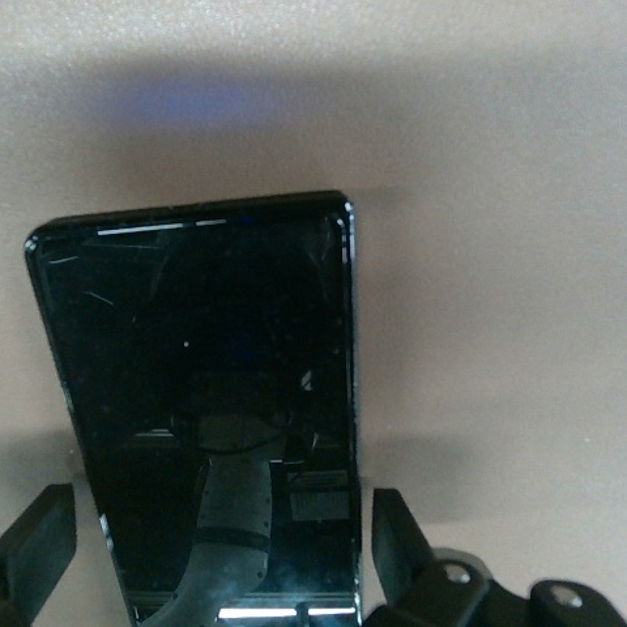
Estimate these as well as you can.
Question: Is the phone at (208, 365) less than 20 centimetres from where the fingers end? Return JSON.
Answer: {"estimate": true}

